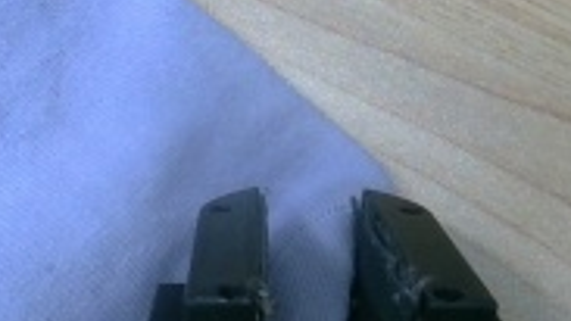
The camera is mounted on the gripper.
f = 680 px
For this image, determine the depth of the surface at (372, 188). ~10.4 cm.
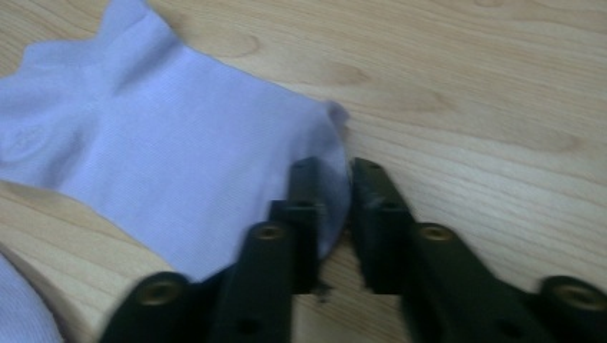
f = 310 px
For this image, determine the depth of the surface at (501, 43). ~13.1 cm.
